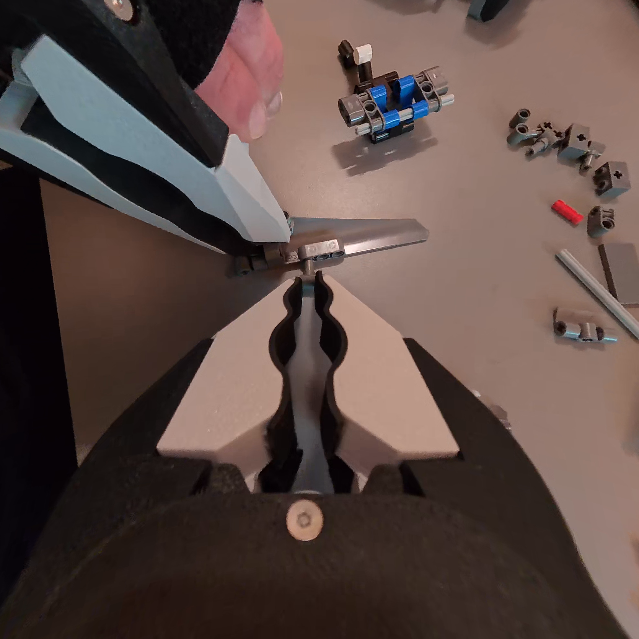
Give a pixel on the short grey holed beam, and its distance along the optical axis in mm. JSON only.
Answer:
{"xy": [321, 249], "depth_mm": 156}

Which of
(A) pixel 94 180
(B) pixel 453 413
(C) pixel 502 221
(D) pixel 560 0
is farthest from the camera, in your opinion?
(D) pixel 560 0

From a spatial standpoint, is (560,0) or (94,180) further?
(560,0)

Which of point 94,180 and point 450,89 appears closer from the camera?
point 94,180

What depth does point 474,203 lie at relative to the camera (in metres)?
0.169

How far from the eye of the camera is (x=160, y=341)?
0.487ft

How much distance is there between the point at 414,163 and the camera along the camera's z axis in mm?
172

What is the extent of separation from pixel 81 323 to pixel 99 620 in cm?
14.6

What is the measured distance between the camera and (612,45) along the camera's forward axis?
19.3 cm

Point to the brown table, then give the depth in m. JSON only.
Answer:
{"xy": [458, 297], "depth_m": 0.158}

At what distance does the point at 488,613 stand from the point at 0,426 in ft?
0.936

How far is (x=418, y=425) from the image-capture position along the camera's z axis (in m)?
0.071

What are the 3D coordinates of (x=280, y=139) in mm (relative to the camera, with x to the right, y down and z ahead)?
(-23, -104, 173)

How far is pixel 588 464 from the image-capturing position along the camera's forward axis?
14.5cm

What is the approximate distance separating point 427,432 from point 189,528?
0.161ft

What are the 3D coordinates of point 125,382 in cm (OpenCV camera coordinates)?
(-9.2, 3.0, 14.4)

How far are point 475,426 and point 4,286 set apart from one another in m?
0.335

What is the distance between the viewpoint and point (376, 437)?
0.222 ft

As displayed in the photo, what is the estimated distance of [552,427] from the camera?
14.8 cm

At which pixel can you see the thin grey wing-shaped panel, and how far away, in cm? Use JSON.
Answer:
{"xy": [370, 232], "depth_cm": 16.4}
